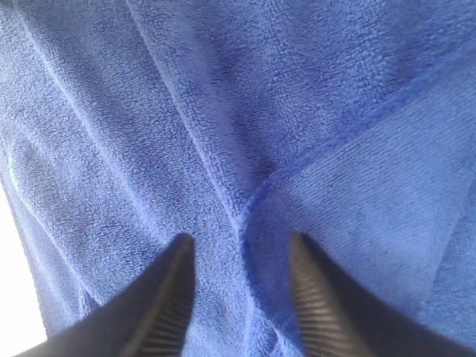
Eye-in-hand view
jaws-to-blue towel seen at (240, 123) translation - 0.0 centimeters to the left, 3.7 centimeters up, 3.6 centimeters forward
